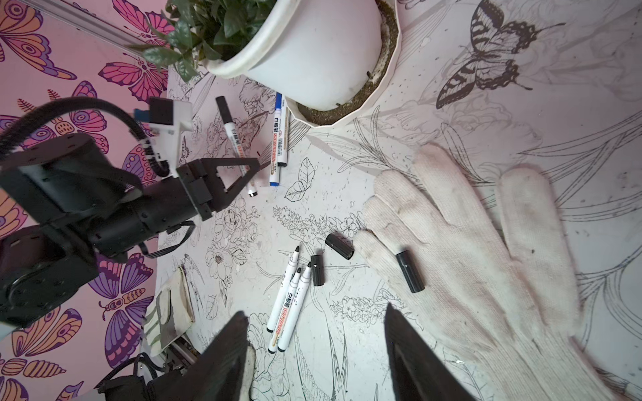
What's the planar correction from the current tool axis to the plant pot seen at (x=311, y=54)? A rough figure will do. Left 0 centimetres, up 10 centimetres.
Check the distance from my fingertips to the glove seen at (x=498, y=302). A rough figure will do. Approximately 17 centimetres.
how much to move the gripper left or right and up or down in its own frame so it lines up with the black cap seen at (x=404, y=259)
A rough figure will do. Right 9 centimetres, down 6 centimetres.
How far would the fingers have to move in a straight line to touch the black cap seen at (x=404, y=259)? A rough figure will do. Approximately 14 centimetres.
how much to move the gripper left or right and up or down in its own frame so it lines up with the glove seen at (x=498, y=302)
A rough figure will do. Right 15 centimetres, down 6 centimetres.
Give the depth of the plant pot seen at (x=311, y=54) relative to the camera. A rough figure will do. Approximately 19 centimetres.
